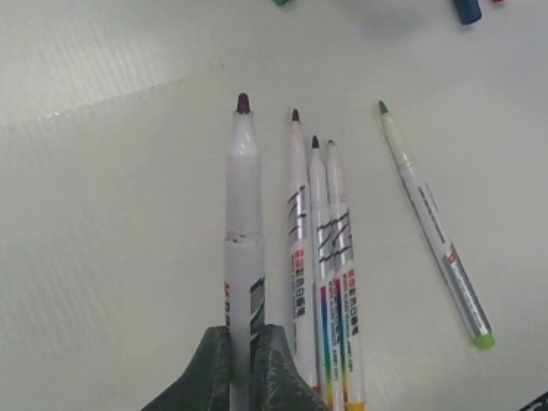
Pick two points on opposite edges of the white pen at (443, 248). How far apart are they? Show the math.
True span: about 13.4 cm
Edge pixels: (379, 104), (487, 348)
Span in the image = sqrt((487 - 379)^2 + (348 - 104)^2) = 267 px
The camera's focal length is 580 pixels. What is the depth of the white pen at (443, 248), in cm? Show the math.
Distance from the camera = focal length * true span / span in the image = 580 * 13.4 / 267 = 29.1 cm
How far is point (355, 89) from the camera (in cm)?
28.7
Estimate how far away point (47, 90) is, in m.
0.24
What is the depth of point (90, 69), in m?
0.24
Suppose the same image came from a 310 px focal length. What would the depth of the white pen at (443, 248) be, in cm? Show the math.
Distance from the camera = focal length * true span / span in the image = 310 * 13.4 / 267 = 15.6 cm
